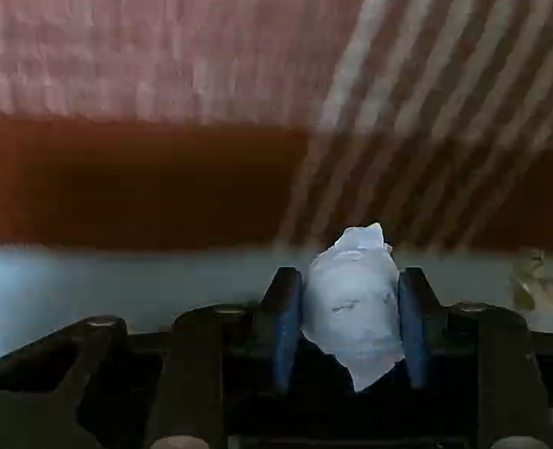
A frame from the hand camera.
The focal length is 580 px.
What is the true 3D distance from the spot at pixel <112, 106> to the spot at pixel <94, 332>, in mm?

approx. 98 mm

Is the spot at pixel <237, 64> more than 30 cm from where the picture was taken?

no

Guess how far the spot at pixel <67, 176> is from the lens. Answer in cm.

approx. 19.3 cm

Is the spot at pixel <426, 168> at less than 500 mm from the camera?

yes

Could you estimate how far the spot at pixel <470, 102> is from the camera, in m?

approx. 0.184 m

